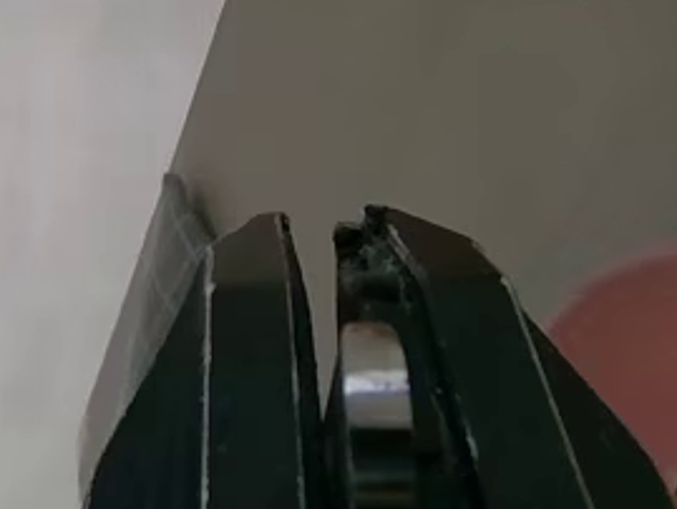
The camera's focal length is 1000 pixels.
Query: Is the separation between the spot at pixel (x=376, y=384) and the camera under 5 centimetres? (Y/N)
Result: N
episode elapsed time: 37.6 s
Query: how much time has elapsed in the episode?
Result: 37.6 s have elapsed.
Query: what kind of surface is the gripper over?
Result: It's over a plain, smooth grey-brown surface with a straight edge.
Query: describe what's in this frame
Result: A wrist-camera view shows black gripper jaws with worn edges, a rounded reddish-pink object partly visible on the right, and a greyish translucent-looking piece on the left.
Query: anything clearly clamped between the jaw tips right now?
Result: No, there's an open gap between the jaw tips with nothing clearly clamped there.
